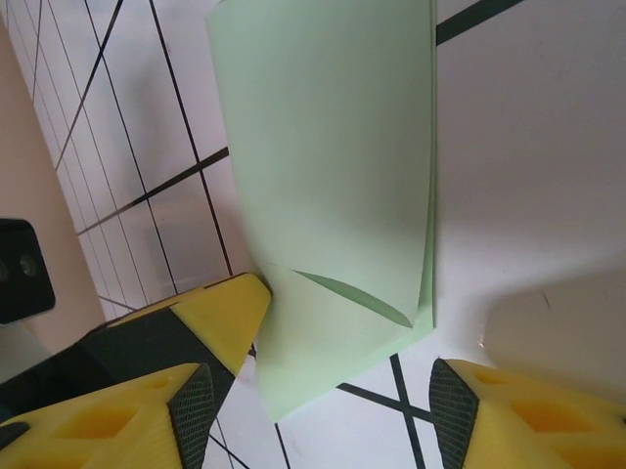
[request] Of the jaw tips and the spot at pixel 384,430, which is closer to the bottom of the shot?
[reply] the spot at pixel 384,430
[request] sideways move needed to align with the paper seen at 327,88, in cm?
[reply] right by 0.2
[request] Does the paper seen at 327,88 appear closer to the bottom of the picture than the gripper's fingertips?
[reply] no
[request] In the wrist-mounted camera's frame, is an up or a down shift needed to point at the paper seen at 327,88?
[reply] up
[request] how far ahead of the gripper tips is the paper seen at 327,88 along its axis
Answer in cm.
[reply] 5.1
